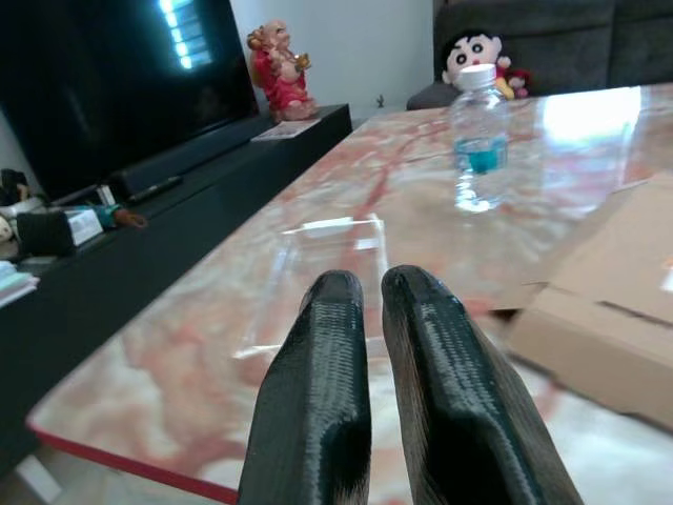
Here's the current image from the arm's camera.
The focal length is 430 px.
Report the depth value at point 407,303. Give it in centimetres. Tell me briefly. Looks like 7.8 cm.
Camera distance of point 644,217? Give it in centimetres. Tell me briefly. Depth: 33.9 cm.
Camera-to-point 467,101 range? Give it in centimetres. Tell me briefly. 38.5 cm or so.
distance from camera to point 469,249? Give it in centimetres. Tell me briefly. Depth: 36.8 cm.
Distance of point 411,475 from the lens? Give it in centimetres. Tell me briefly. 7.0 cm from the camera.
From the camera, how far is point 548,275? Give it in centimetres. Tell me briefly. The camera is 29.4 cm from point 548,275.
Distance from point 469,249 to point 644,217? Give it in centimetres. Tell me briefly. They're about 13.7 cm apart.
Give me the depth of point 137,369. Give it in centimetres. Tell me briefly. It's about 30.6 cm away.
